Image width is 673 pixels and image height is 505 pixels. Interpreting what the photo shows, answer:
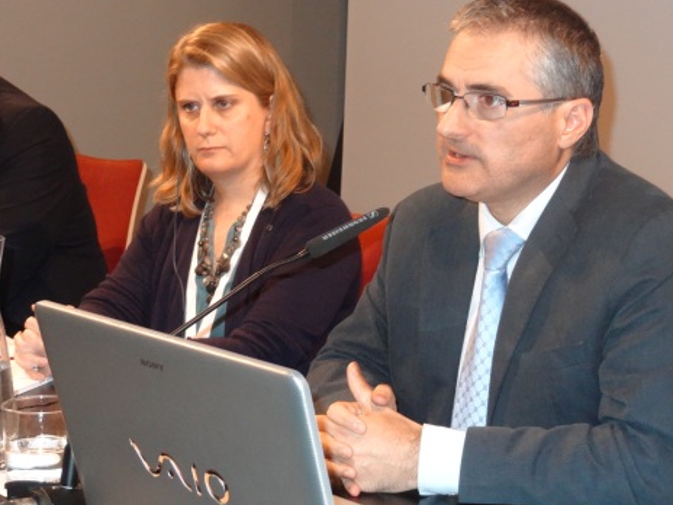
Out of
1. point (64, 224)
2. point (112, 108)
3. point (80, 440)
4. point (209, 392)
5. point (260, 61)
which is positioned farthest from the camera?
point (112, 108)

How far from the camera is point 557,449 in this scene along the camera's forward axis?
4.89ft

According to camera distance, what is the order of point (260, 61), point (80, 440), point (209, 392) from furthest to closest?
point (260, 61)
point (80, 440)
point (209, 392)

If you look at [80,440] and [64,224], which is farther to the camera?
[64,224]

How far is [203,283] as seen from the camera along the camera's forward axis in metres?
2.44

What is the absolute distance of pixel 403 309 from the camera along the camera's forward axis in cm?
190

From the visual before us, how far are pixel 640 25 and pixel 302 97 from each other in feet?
5.52

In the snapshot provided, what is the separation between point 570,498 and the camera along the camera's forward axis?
1.45 meters

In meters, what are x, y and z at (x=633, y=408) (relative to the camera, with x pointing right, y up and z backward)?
(0.37, -0.19, -1.53)

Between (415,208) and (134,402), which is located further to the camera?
(415,208)

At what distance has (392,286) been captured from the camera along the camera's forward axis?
1.93 m

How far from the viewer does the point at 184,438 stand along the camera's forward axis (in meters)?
1.09

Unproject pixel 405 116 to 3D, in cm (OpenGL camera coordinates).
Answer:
(26, 51, -461)

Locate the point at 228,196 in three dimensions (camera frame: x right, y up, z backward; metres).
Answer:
(-0.22, 0.11, -2.48)

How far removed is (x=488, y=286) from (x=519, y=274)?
93 mm

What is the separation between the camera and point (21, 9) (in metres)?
4.81

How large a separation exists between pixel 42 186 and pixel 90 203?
1.43ft

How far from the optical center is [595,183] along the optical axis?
5.83 feet

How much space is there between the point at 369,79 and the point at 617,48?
116 centimetres

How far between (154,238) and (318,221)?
1.35ft

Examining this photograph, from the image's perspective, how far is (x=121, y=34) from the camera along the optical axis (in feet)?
16.8

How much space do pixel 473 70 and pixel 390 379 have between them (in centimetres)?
52
